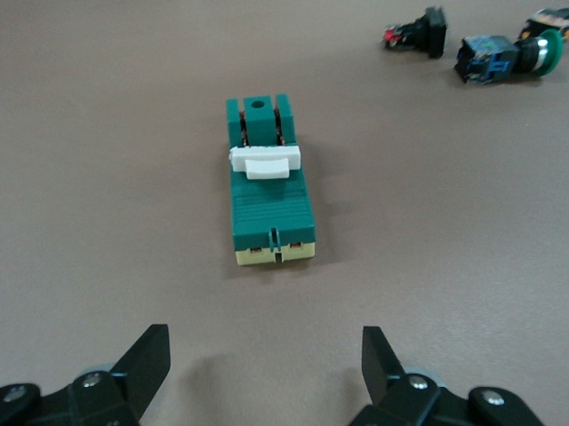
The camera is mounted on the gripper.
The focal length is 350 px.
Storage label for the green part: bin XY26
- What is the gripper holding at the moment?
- Nothing, it is empty.
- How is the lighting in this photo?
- The lighting is soft and fairly even, with faint shadows on the surface.
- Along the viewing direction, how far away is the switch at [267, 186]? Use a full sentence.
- From the lens, the switch at [267, 186] is about 19.3 centimeters away.
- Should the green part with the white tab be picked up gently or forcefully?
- Gently
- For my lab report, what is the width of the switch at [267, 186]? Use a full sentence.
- In reality, the switch at [267, 186] is 4.2 centimeters wide.
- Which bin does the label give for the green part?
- Bin XY26
